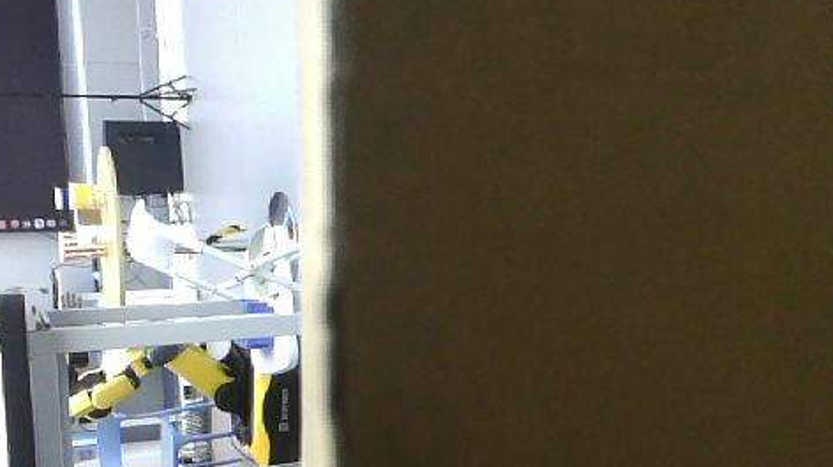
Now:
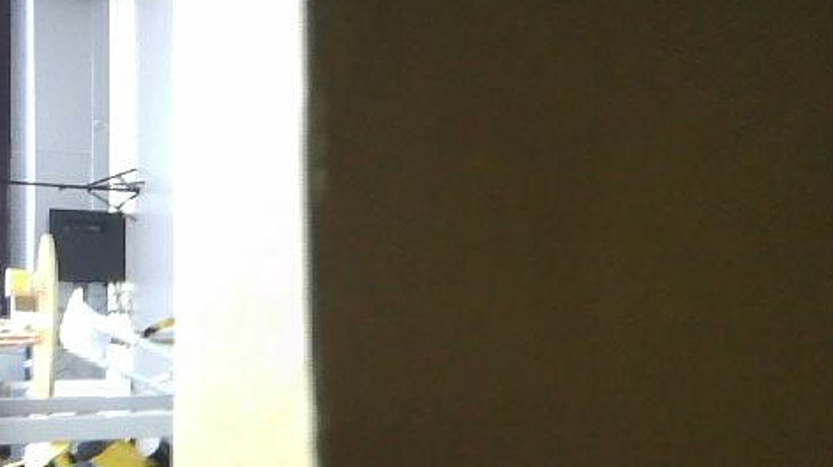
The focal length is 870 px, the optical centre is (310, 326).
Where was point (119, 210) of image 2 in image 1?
[172, 119]
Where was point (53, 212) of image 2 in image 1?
[108, 124]
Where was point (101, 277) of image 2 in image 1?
[159, 188]
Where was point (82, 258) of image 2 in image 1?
[139, 169]
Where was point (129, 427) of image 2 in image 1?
[199, 332]
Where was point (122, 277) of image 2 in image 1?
[180, 188]
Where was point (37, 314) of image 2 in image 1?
[101, 227]
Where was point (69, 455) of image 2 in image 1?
[145, 360]
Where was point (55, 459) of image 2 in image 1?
[132, 364]
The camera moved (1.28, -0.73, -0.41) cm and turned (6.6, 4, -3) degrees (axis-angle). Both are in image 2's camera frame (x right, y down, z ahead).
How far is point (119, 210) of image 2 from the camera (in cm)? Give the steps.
Same point in image 1: (172, 119)
Lens distortion: small
With the camera's turn undone = (172, 119) rotated by (-6.6, -4, 3) degrees = (121, 212)
Shift in x = 121 - 119 = 2 px, too small to triangulate
Estimated depth ≈ 531.5 cm
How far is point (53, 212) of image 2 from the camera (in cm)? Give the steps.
Same point in image 1: (108, 124)
Lens distortion: small
With the camera's turn undone = (108, 124) rotated by (-6.6, -4, 3) degrees = (56, 213)
Shift in x = 56 - 53 = 3 px, too small to triangulate
Estimated depth ≈ 519.5 cm
